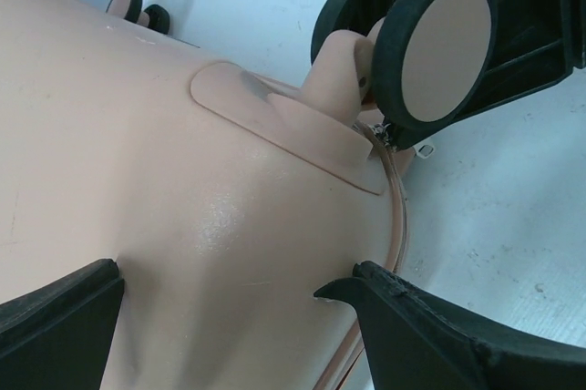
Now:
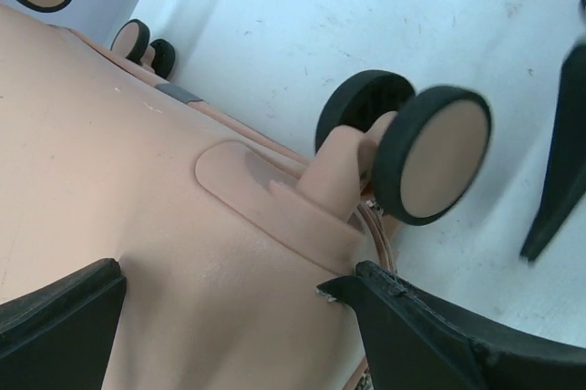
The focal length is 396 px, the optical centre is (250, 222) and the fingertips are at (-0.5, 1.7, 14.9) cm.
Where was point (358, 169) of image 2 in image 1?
[356, 71]
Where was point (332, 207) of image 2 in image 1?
[333, 111]
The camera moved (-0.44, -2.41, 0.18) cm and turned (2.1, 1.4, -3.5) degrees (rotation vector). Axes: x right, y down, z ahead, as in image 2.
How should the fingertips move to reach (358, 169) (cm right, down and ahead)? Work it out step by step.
Same point in image 1: (356, 71)
Lens distortion: small
With the camera's turn undone = (356, 71) rotated by (-2.1, -1.4, 3.5) degrees = (353, 95)
Shift in y = 95 - 169 = -74 px
Pixels from centre = 95 - 222 = -127 px
Depth = (focal length × move down - pixels from centre × move ahead) / shift = (396 × (-2.41) - (-127) × 0.18) / (-74) = (-954.36 - (-22.86)) / (-74) = -931.5 / (-74) = 12.6 cm
Right of the camera = (x - centre x) × depth / focal length = (358 - 250) × 12.6 / 396 = 3.4 cm
Down from the camera = (y - centre y) × depth / focal length = (169 - 222) × 12.6 / 396 = -1.7 cm
Offset = (right, down, depth) - fingertips = (3.4, -1.7, 12.6) - (-0.5, 1.7, 14.9) = (3.9, -3.4, -2.3) cm
If I closed now, would that point be between the fingertips? no
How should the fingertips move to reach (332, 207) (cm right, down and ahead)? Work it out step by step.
Same point in image 1: (333, 111)
Lens distortion: small
With the camera's turn undone = (333, 111) rotated by (-2.1, -1.4, 3.5) degrees = (328, 132)
Shift in y = 132 - 207 = -75 px
Pixels from centre = 132 - 222 = -90 px
Depth = (focal length × move down - pixels from centre × move ahead) / shift = (396 × (-2.41) - (-90) × 0.18) / (-75) = (-954.36 - (-16.2)) / (-75) = -938.16 / (-75) = 12.5 cm
Right of the camera = (x - centre x) × depth / focal length = (332 - 250) × 12.5 / 396 = 2.6 cm
Down from the camera = (y - centre y) × depth / focal length = (207 - 222) × 12.5 / 396 = -0.5 cm
Offset = (right, down, depth) - fingertips = (2.6, -0.5, 12.5) - (-0.5, 1.7, 14.9) = (3.1, -2.2, -2.4) cm
If I closed now, would that point be between the fingertips? no
